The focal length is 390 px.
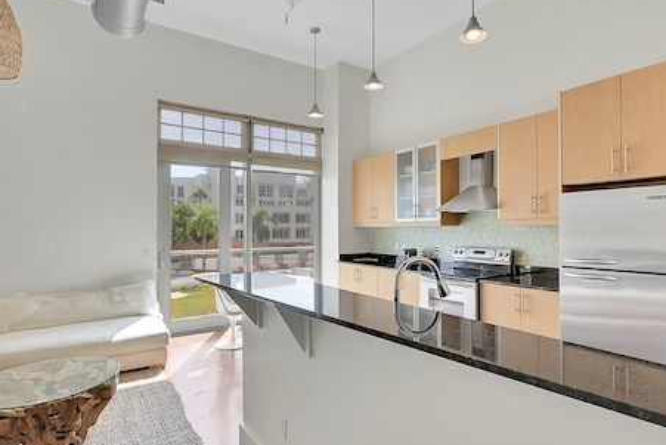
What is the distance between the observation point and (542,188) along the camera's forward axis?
125 inches

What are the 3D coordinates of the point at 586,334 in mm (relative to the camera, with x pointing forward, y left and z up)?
(2526, -1695, -747)

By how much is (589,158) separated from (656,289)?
3.02 feet

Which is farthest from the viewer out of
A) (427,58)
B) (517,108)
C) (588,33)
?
(427,58)

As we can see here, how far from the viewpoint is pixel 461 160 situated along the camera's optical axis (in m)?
4.26

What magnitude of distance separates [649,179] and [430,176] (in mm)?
2221

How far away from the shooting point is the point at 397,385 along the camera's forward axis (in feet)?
4.07

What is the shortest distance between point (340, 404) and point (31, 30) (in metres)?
4.66

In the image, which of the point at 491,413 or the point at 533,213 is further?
the point at 533,213

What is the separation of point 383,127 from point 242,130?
73.6 inches

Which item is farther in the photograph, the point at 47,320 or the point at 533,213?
the point at 47,320

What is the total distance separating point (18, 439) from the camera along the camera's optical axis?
2.22m

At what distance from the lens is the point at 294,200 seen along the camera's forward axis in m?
5.61

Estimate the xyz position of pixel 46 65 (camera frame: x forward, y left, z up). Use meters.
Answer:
(4.10, 2.84, 1.56)

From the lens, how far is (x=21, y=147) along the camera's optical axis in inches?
158

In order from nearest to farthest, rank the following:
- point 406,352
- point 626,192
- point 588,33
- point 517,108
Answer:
1. point 406,352
2. point 626,192
3. point 588,33
4. point 517,108

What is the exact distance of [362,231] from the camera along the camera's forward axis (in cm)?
562

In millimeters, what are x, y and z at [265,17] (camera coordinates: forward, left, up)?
(4304, 717, 2206)

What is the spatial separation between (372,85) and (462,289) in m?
1.97

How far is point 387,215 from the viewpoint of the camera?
4.86 meters

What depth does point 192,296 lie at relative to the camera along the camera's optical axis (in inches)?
195

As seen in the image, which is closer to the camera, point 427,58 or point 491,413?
point 491,413

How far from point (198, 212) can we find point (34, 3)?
2545mm
